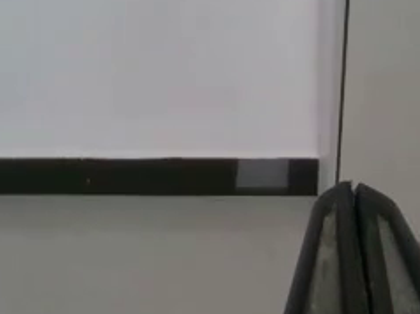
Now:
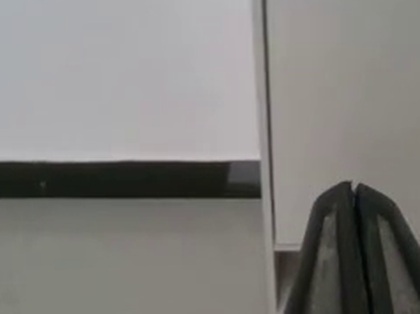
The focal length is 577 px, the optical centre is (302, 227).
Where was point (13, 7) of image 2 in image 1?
[71, 6]
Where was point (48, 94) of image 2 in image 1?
[100, 91]
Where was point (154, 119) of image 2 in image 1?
[203, 116]
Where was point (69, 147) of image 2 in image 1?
[118, 144]
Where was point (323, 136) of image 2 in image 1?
[391, 132]
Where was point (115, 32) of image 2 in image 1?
[170, 30]
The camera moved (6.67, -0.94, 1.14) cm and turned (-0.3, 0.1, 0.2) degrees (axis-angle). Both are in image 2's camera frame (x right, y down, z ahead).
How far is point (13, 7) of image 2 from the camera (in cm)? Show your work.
Same point in image 1: (71, 6)
Lens distortion: small
With the camera's turn undone = (71, 6) rotated by (0.3, -0.1, -0.2) degrees = (69, 3)
Shift in x = 69 - 13 = 56 px
Pixels from centre = 69 - 302 = -233 px
Depth = (focal length * move right - pixels from centre * move ahead) / shift = (577 * 6.67 - (-233) * 1.14) / 56 = (3848.59 - (-265.62)) / 56 = 4114.21 / 56 = 73.5 cm
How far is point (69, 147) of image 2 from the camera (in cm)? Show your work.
Same point in image 1: (118, 144)
Lens distortion: small
With the camera's turn undone = (118, 144) rotated by (0.3, -0.1, -0.2) degrees = (116, 142)
Shift in x = 116 - 69 = 47 px
Pixels from centre = 116 - 302 = -186 px
Depth = (focal length * move right - pixels from centre * move ahead) / shift = (577 * 6.67 - (-186) * 1.14) / 47 = (3848.59 - (-212.04)) / 47 = 4060.63 / 47 = 86.4 cm
